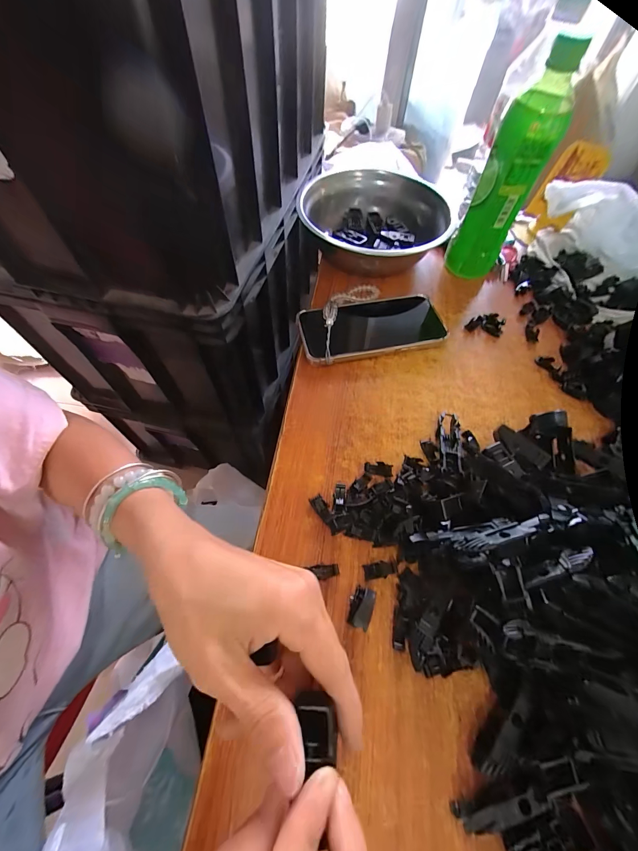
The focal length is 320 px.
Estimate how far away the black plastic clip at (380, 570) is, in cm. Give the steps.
Opposite edges: (363, 573), (397, 567)
Actual size ~ 2.8 cm
Size in pixels = sqrt((397 - 363)**2 + (573 - 567)**2) = 35 px
Distance from the camera = focal length * actual size / size in pixels = 320 * 2.8 / 35 = 25.6 cm
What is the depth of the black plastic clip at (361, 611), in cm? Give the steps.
Opposite edges: (365, 586), (356, 628)
Actual size ~ 3.2 cm
Size in pixels = sqrt((365 - 356)**2 + (628 - 586)**2) = 43 px
Distance from the camera = focal length * actual size / size in pixels = 320 * 3.2 / 43 = 23.8 cm
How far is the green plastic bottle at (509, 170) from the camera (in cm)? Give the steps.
Opposite edges: (583, 34), (451, 274)
Actual size ~ 30.9 cm
Size in pixels = sqrt((583 - 451)**2 + (274 - 34)**2) = 274 px
Distance from the camera = focal length * actual size / size in pixels = 320 * 30.9 / 274 = 36.1 cm
